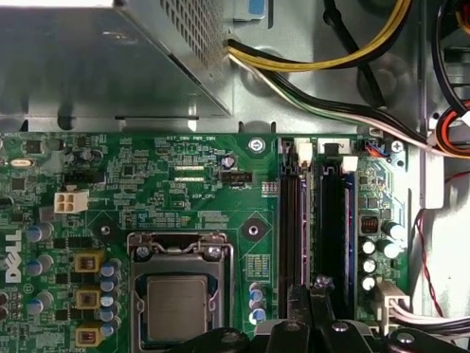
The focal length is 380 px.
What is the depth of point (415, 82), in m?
0.206
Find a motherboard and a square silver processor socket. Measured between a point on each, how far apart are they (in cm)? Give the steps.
Motherboard: pixel (131, 244), depth ≈ 18.7 cm
Square silver processor socket: pixel (177, 297), depth ≈ 18.5 cm
Offset across the image ≈ 3.5 cm
Depth offset = 18.7 − 18.5 = 0.2 cm
Total distance = √(offset across the image² + depth offset²) = √(3.5² + 0.2²) = 3.5 cm
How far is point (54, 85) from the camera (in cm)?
11.1
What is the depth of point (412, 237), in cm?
20.6
